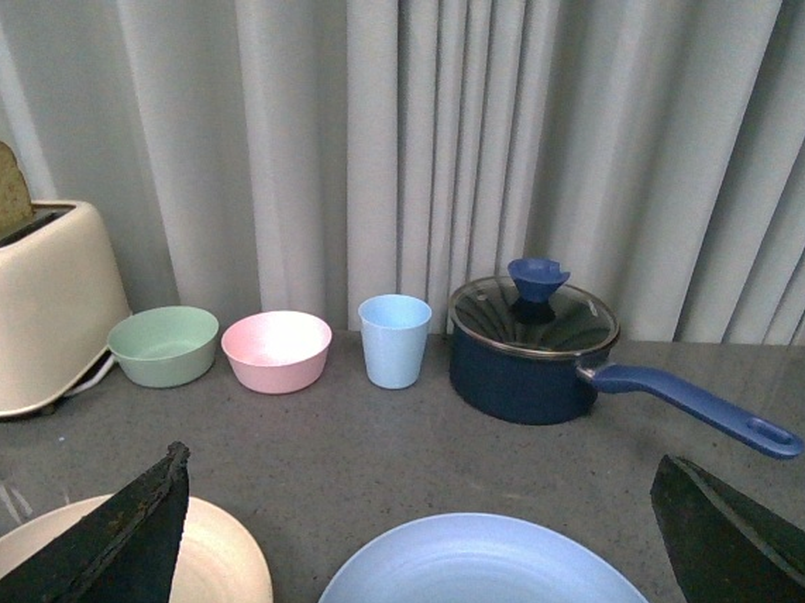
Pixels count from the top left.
The straight-line distance between the gripper tips and the lidded navy pot at [532, 359] is four hundred thirty-seven millimetres.
The lateral move that lines the hand up with the blue plate at [489, 599] is seventy-three millimetres right.
The distance from the fingertips to the cream plate at [230, 578] is three hundred twenty-four millimetres.
